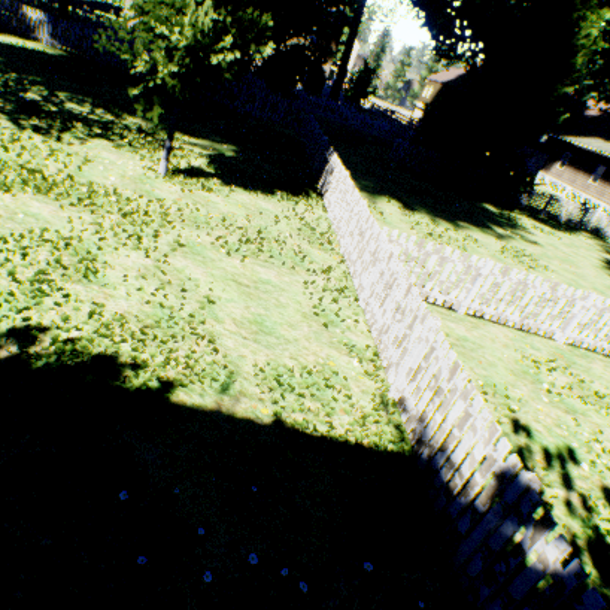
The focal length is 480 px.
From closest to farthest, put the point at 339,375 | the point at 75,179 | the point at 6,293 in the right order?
1. the point at 6,293
2. the point at 339,375
3. the point at 75,179

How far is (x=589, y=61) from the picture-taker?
41259 millimetres

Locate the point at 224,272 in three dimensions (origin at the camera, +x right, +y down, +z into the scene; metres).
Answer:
(-1.41, -0.58, 8.20)

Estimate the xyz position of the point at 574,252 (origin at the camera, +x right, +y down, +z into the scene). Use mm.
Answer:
(11861, -2336, 21695)

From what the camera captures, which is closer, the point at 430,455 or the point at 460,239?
the point at 430,455

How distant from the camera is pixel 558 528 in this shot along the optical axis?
570cm

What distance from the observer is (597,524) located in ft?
19.8

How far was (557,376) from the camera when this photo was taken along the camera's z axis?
9391 millimetres

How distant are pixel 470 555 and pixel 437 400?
64.3 inches

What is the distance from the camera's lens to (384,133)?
36561 millimetres

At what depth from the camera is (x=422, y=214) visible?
1780 cm

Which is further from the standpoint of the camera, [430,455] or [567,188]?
[567,188]

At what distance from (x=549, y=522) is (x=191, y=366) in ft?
12.6

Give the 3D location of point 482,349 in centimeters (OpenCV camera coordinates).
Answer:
(333, 83, 924)

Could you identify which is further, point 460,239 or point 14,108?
point 460,239

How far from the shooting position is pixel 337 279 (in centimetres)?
956

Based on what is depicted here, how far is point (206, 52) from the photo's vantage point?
9.29 m

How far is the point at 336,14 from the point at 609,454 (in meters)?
25.0

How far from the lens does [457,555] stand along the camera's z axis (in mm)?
4598

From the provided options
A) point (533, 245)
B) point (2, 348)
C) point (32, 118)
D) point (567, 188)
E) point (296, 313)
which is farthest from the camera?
point (567, 188)

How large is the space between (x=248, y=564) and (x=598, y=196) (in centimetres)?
4475

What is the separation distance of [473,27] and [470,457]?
4679 cm

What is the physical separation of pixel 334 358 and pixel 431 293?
3.83m
